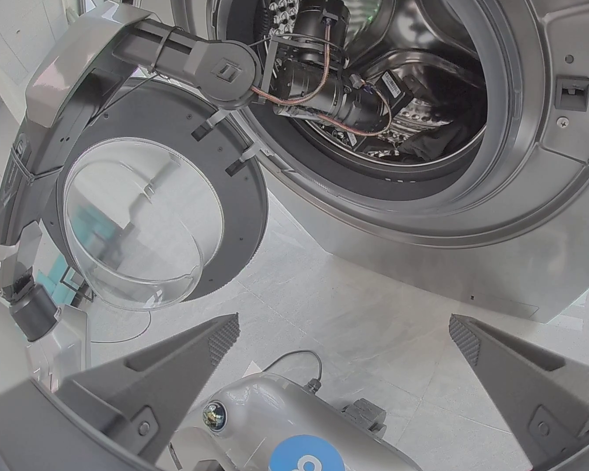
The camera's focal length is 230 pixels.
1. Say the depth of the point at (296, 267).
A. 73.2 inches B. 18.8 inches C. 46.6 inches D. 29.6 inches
D.
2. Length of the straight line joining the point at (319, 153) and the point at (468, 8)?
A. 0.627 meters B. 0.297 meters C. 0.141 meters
B.
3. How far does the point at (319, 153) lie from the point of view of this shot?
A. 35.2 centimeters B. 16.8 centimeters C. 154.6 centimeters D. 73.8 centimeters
A.
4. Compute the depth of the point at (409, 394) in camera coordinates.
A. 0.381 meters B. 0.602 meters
A.
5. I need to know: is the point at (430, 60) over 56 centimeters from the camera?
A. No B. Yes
A.
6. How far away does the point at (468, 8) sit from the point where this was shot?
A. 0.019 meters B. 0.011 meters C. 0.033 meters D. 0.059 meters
D.
